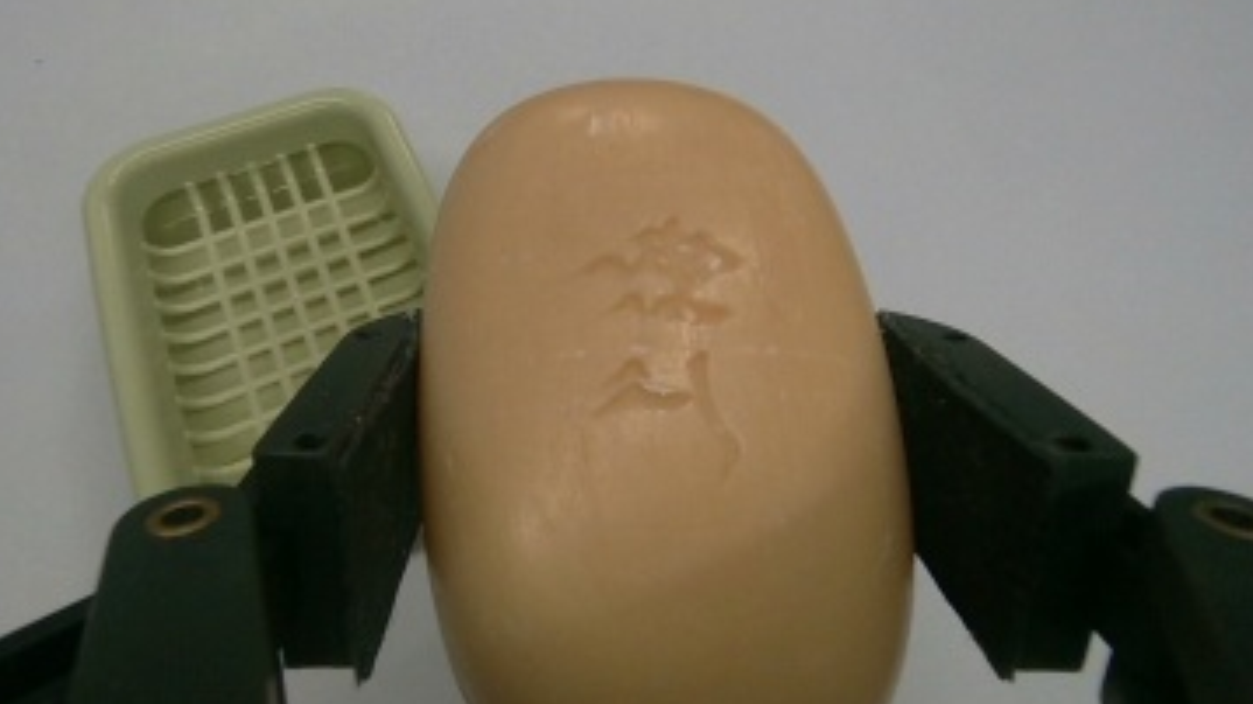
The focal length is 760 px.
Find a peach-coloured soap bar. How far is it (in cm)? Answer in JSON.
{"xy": [666, 471], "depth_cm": 7.3}
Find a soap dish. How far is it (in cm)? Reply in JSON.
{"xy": [264, 211], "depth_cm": 21.5}
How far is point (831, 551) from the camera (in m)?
0.074
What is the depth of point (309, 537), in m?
0.068
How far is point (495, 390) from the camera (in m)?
0.079
